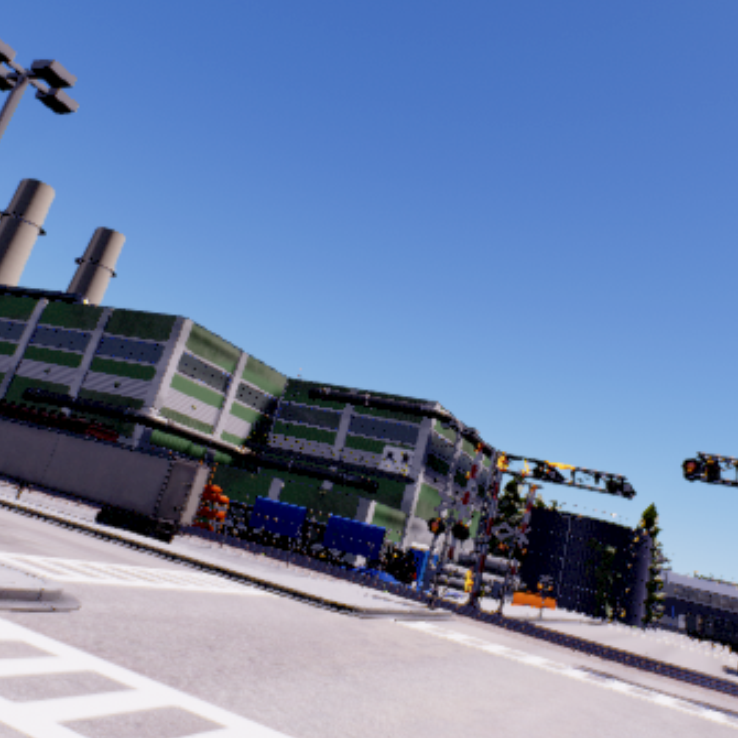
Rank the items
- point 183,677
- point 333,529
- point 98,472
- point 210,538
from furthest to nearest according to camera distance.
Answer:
point 333,529 > point 210,538 > point 98,472 > point 183,677

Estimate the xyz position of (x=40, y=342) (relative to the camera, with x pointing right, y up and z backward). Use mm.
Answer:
(-28144, 2551, -63824)

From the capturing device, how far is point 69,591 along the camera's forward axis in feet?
50.2

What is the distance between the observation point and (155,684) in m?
9.93

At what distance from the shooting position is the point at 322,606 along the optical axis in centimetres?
2375

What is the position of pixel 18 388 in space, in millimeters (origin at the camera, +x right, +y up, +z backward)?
(-29314, -1408, -62806)

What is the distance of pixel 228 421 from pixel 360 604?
4082cm

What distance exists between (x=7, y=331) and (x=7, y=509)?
40.5m

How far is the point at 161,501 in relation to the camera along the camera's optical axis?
33099mm

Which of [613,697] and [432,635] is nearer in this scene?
[613,697]

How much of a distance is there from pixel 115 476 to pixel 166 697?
26.7 m

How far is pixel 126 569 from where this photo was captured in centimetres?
2123

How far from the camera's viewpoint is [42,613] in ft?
41.3

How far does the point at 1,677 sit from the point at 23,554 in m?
11.4

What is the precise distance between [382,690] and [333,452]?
53260mm

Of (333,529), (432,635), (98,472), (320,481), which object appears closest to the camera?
(432,635)

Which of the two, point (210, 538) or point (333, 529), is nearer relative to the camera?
point (210, 538)

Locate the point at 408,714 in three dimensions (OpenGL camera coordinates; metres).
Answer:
(0.70, -5.44, -11.72)

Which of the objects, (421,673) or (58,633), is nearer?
(58,633)

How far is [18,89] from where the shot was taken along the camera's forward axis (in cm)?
1592

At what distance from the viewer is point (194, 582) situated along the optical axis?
72.8 feet

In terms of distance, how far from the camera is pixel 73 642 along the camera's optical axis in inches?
438

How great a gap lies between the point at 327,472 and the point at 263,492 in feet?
21.6
